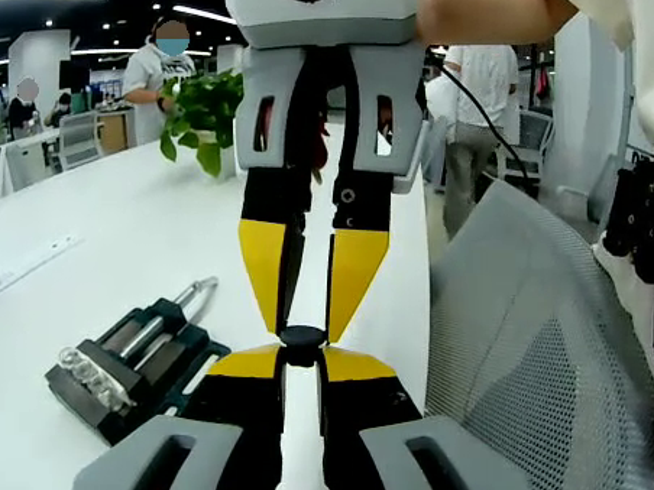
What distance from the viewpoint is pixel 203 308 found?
1.054 feet

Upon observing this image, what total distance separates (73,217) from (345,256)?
66.7cm

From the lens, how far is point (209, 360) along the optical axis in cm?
25.7

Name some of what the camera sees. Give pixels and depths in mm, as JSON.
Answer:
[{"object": "small black stopper", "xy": [301, 338], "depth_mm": 118}]

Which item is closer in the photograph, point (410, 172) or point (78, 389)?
point (410, 172)

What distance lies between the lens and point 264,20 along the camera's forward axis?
0.306 feet

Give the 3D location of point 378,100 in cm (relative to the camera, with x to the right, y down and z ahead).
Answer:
(2.2, -5.7, 11.2)

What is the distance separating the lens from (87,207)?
540 mm

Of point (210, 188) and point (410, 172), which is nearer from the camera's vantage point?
point (410, 172)

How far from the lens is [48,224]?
447 millimetres

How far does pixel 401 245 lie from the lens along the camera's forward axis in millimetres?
487

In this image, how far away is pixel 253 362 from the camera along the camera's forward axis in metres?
0.093

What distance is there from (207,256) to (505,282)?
15.05 inches

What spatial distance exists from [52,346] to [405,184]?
0.366 m

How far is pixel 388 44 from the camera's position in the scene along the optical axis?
0.108 metres

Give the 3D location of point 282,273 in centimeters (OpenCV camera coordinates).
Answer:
(-1.7, 1.1, 11.8)

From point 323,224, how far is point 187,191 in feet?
1.156

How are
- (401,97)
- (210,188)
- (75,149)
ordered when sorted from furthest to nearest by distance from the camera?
(75,149) → (210,188) → (401,97)
